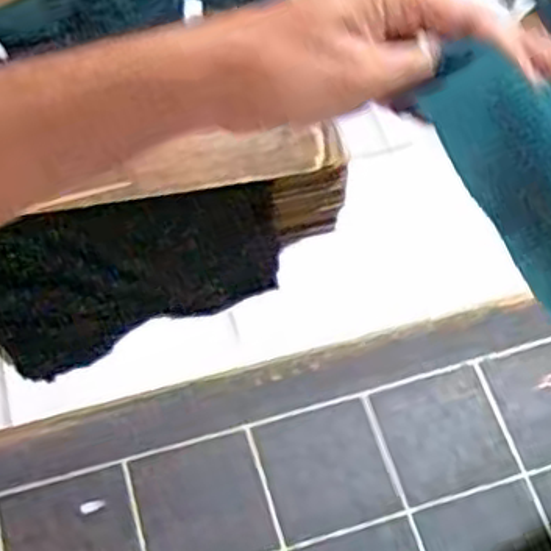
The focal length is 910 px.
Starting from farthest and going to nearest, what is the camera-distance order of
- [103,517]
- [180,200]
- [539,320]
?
[180,200] → [539,320] → [103,517]

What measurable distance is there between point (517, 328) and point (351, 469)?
0.611 ft

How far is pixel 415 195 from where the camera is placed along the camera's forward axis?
72.87 inches

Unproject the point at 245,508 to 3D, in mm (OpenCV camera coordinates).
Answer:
(-23, 178, 708)

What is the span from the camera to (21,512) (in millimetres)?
697

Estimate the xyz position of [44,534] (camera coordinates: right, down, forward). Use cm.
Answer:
(-17.2, 19.3, 69.1)

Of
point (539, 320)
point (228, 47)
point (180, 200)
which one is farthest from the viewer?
point (180, 200)

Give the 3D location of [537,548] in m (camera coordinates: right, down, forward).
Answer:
(0.200, 0.208, 0.702)

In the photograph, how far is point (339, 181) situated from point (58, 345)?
572 mm

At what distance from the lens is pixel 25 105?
38.6 cm

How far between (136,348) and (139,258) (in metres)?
0.17

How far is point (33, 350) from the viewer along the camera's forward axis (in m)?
1.60

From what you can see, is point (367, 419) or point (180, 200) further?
point (180, 200)

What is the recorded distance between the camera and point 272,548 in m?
0.69

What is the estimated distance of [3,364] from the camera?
5.258 ft

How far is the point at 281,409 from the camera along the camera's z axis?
2.449ft

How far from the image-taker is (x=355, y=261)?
5.773 feet

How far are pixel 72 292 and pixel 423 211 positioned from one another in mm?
731

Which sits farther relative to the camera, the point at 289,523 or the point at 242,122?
the point at 289,523

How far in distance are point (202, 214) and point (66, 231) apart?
0.756 ft

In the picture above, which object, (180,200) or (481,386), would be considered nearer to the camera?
(481,386)

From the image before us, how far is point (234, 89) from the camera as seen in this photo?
1.253 ft

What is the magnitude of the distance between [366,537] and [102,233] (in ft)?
3.17
